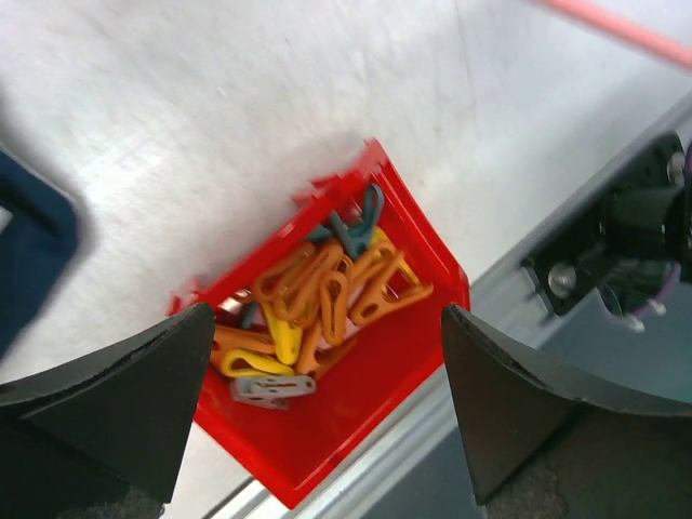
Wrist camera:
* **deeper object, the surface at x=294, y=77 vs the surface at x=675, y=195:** The surface at x=675, y=195.
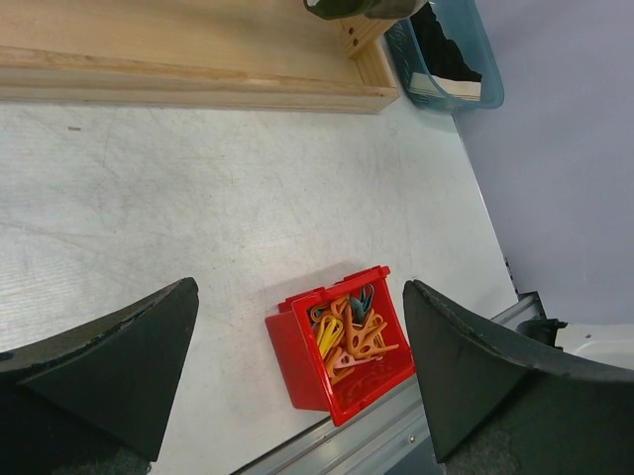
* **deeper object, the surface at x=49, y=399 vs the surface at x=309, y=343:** The surface at x=309, y=343.
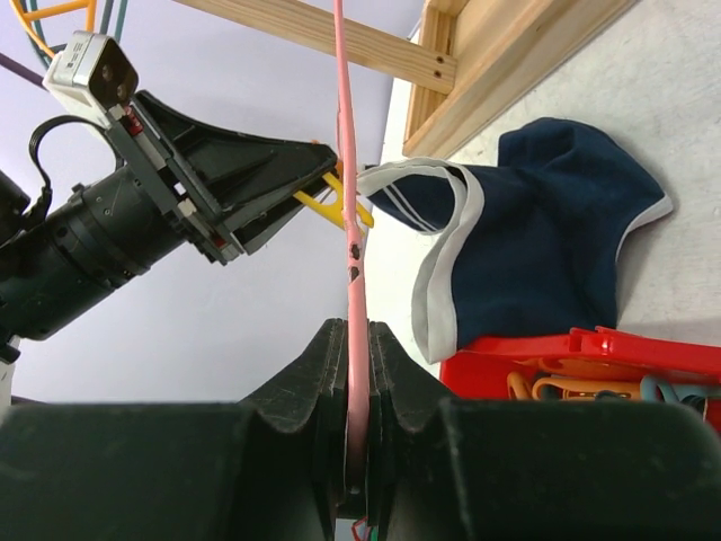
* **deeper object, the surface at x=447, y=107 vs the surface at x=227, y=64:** The surface at x=227, y=64.
